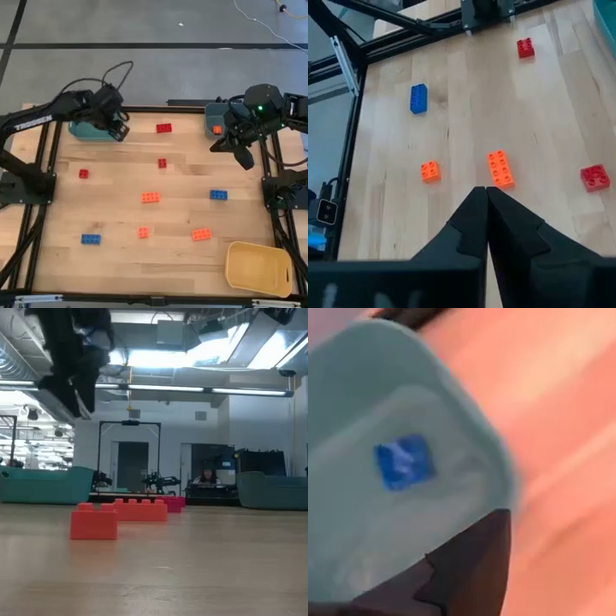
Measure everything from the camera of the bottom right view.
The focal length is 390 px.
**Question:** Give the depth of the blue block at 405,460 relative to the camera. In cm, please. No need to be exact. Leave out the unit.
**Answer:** 28

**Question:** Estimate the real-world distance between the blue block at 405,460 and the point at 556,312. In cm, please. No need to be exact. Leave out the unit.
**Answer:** 16

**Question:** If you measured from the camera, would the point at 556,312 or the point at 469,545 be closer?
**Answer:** point at 469,545

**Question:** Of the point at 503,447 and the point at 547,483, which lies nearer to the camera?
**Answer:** point at 503,447

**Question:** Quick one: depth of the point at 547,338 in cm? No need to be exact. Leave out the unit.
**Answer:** 30

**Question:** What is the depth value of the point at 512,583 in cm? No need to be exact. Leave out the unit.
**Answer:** 28

